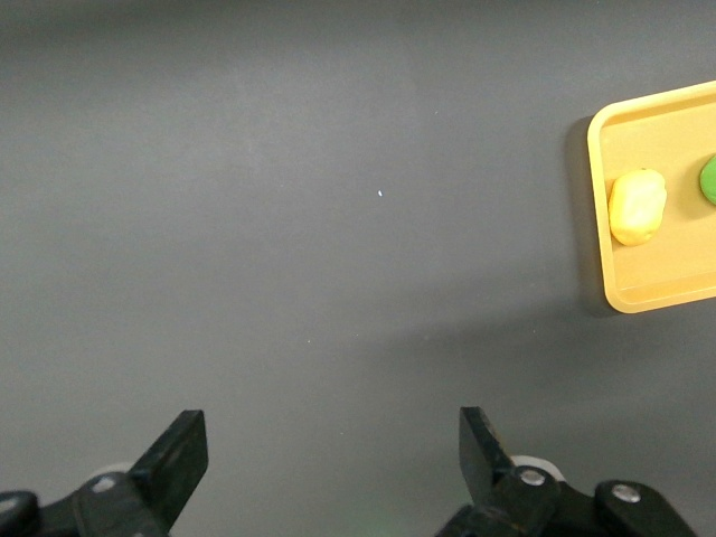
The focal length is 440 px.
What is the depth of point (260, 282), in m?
0.569
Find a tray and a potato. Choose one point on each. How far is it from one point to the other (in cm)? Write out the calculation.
Tray: pixel (655, 295), depth: about 54.6 cm
Potato: pixel (637, 206), depth: about 50.1 cm
Gap in the image plane: about 11.8 cm
Depth gap = 54.6 - 50.1 = 4.5 cm
Distance = sqrt(gap in the image plane^2 + depth gap^2) = sqrt(11.8^2 + 4.5^2) = 12.6 cm
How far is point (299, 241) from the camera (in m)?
0.560
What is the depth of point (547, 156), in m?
0.541
